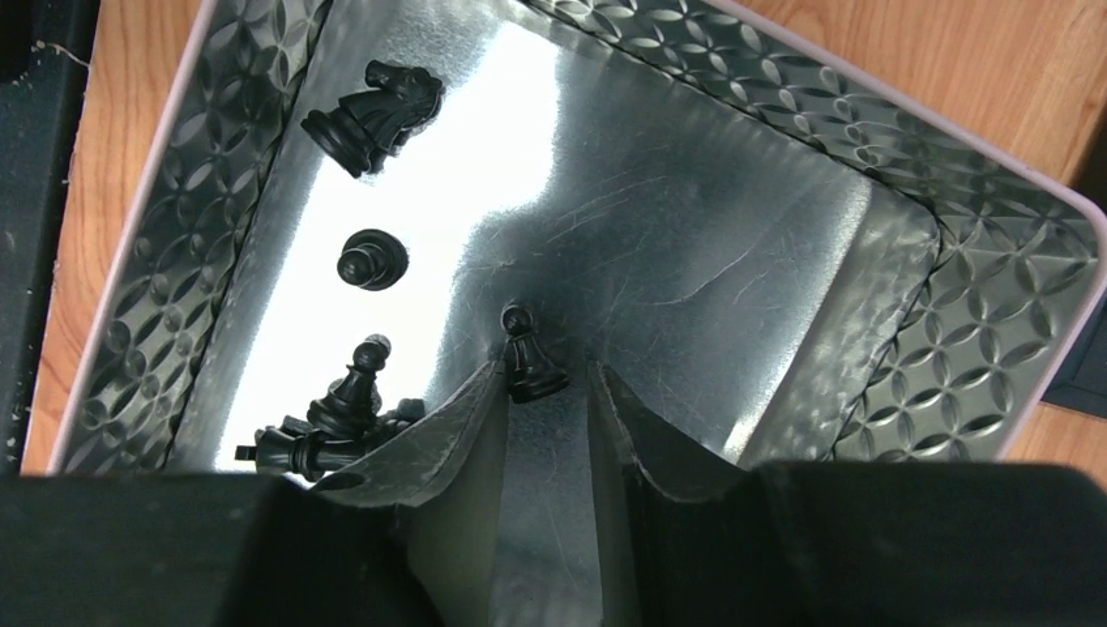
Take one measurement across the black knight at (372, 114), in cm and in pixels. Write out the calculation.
Actual size ~ 3.0 cm
Edges: (330, 156), (420, 68)
Apparent size = sqrt((420 - 330)**2 + (156 - 68)**2) = 126 px
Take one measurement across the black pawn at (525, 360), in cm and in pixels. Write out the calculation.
Actual size ~ 2.4 cm
Edges: (503, 314), (543, 396)
Apparent size = sqrt((543 - 503)**2 + (396 - 314)**2) = 91 px
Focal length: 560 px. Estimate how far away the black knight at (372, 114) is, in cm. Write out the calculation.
Distance = focal length * actual size / apparent size = 560 * 3.0 / 126 = 13.3 cm
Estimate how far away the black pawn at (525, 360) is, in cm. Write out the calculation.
Distance = focal length * actual size / apparent size = 560 * 2.4 / 91 = 14.8 cm
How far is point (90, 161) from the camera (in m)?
0.142
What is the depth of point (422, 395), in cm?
15.3
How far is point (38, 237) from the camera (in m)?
0.143
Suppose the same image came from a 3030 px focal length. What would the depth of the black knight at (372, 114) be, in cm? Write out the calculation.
Distance = focal length * actual size / apparent size = 3030 * 3.0 / 126 = 72.1 cm
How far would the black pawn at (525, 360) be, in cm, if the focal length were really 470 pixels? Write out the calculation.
Distance = focal length * actual size / apparent size = 470 * 2.4 / 91 = 12.4 cm
